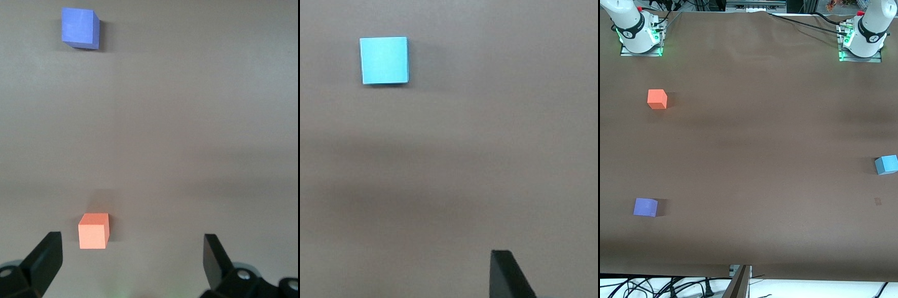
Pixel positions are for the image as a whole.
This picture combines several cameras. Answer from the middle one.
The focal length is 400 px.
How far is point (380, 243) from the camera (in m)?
0.630
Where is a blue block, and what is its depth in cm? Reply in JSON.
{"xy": [383, 59], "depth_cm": 53.3}
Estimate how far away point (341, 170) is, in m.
0.613
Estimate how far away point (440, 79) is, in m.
0.587
